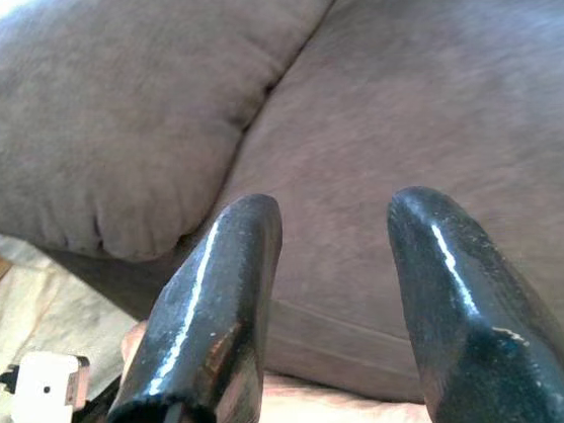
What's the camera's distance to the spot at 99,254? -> 28.9 centimetres
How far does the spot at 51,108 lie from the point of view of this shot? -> 26.7 centimetres
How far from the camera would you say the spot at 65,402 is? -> 28.3 centimetres
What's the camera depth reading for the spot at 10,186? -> 26.2 centimetres
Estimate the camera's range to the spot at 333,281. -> 28.1 centimetres
